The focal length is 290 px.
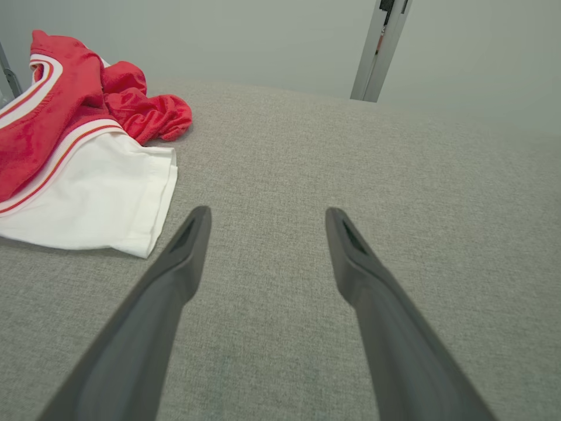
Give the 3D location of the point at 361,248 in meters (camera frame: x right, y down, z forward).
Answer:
(0.024, 0.011, 0.088)

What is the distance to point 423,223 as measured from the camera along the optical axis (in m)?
0.24

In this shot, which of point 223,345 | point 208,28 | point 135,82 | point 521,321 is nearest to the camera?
point 223,345

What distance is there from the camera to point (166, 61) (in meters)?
0.72

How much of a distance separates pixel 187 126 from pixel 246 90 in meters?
0.16

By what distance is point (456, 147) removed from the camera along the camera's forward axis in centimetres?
34.6

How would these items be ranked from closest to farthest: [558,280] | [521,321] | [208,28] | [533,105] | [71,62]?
[521,321] < [558,280] < [71,62] < [208,28] < [533,105]

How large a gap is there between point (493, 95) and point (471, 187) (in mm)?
662

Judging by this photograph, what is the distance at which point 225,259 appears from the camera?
0.641 feet

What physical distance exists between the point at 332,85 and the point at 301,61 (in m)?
0.10

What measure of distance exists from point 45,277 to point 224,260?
115 mm

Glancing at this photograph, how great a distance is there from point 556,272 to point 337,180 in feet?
0.58

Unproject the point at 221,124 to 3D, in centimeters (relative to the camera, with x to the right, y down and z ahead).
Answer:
(-6.8, -10.0, 32.3)

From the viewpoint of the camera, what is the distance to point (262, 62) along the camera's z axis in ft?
2.37

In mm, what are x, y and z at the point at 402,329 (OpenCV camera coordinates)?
(27, 26, 66)

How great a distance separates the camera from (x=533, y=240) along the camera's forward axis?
0.24 metres

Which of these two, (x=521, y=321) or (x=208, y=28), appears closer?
(x=521, y=321)

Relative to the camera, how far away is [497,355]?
178mm

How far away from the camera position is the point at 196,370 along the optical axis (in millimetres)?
153

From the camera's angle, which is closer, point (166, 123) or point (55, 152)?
point (55, 152)

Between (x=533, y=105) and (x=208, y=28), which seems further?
(x=533, y=105)

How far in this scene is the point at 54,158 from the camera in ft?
0.71

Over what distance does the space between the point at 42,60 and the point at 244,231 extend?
292 millimetres
